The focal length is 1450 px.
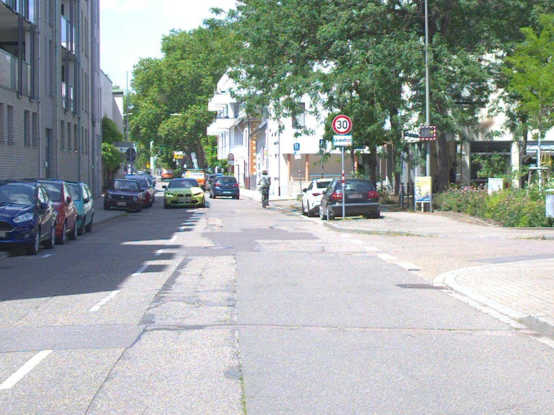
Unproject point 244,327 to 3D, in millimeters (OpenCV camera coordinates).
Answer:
(-327, 1199, 14563)

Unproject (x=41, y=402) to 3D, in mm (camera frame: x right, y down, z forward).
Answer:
(-1590, 1314, 9791)

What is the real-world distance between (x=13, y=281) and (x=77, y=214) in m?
12.6

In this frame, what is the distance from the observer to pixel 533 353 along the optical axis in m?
12.8

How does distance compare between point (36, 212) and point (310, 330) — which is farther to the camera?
point (36, 212)

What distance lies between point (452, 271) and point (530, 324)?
321 inches

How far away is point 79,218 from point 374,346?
2187 centimetres

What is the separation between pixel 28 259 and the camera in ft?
89.9

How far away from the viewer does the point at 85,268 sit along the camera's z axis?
81.2ft

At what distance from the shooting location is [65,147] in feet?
197

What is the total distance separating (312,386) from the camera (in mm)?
10499

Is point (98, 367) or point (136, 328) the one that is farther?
point (136, 328)

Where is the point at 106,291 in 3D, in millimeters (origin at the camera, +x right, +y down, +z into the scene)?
(-2298, 1119, 19485)

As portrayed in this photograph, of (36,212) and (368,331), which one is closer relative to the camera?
(368,331)

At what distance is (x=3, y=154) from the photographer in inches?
1711

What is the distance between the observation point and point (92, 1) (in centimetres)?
6905

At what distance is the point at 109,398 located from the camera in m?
9.99

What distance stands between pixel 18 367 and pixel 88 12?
58.4m

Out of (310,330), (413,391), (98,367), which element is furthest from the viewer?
(310,330)

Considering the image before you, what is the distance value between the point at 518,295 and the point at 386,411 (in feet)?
30.8

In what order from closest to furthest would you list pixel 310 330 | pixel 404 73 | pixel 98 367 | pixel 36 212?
pixel 98 367
pixel 310 330
pixel 36 212
pixel 404 73

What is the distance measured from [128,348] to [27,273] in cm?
1102

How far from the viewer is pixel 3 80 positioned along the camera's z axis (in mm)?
43247
